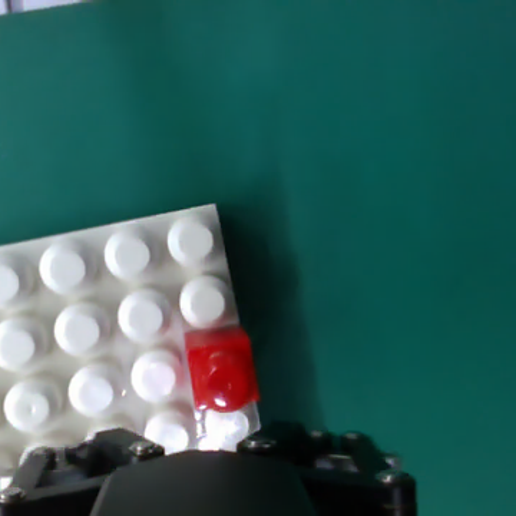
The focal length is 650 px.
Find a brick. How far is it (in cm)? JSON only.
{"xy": [221, 370], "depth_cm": 30.7}
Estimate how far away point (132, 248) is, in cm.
33.0
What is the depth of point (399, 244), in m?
0.370
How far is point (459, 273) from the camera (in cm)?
37.7
